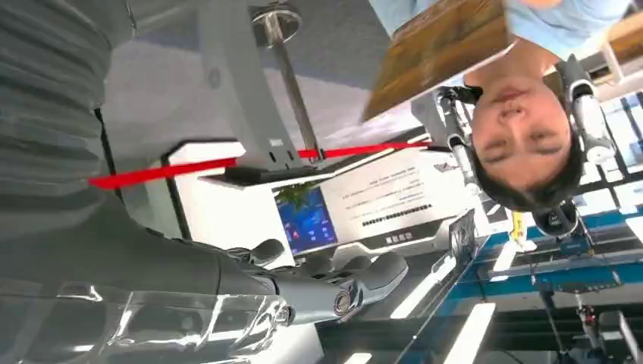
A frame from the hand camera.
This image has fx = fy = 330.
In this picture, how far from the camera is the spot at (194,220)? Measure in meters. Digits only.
3.123
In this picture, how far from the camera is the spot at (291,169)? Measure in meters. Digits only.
1.291
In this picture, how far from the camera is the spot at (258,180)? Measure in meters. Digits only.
1.166
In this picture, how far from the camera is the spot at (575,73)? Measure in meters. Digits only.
1.333
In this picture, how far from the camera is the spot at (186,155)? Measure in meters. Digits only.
3.279
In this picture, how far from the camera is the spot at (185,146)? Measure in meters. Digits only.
3.301
